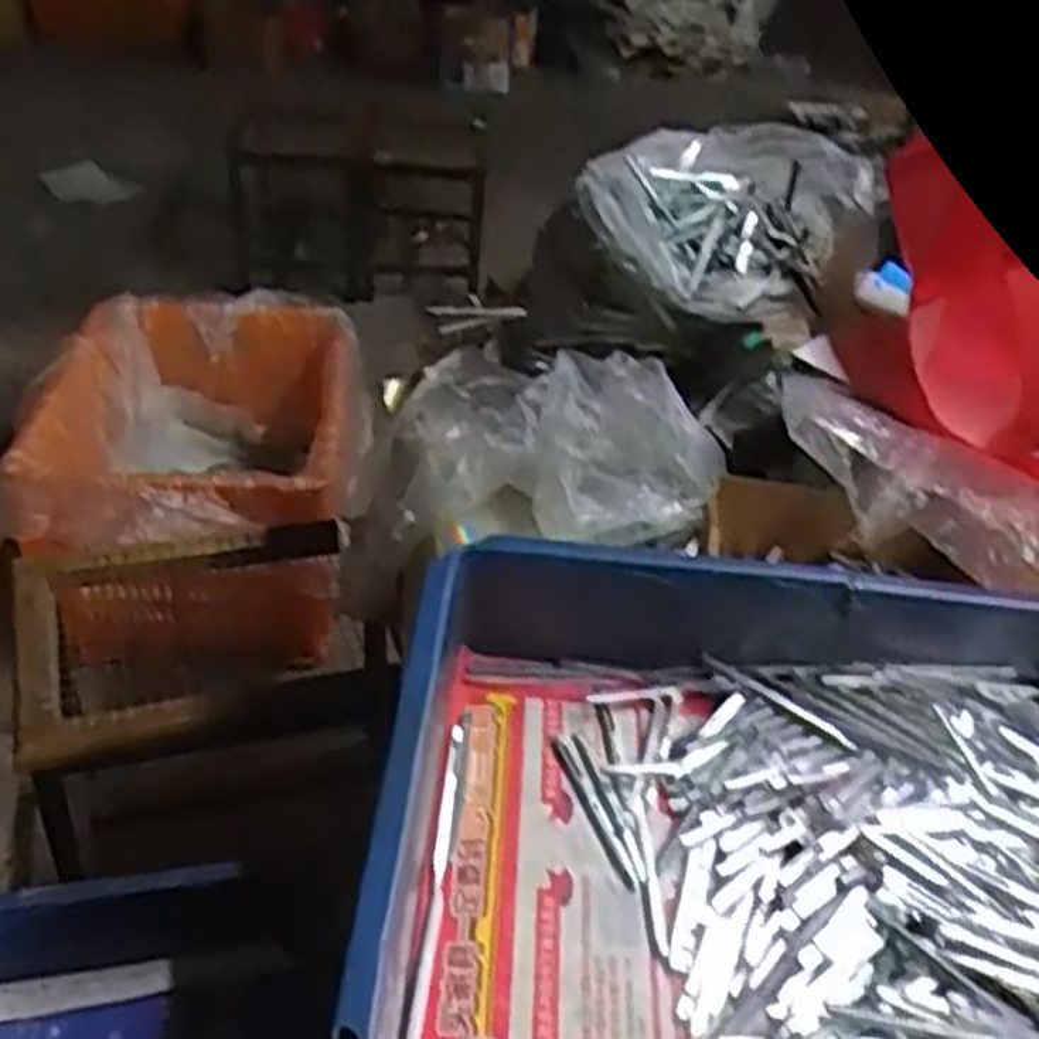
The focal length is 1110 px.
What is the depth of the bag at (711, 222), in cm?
77.8
